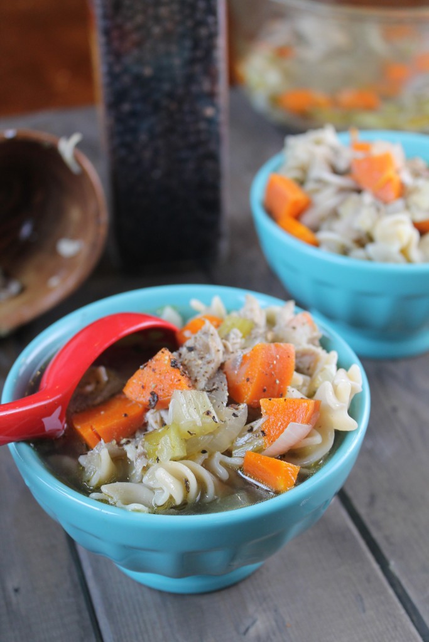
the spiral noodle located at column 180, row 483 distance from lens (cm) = 35
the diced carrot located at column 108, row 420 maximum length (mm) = 26
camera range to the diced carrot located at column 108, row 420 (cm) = 37
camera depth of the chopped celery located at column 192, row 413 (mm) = 356
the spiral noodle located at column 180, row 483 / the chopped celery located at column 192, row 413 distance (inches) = 1
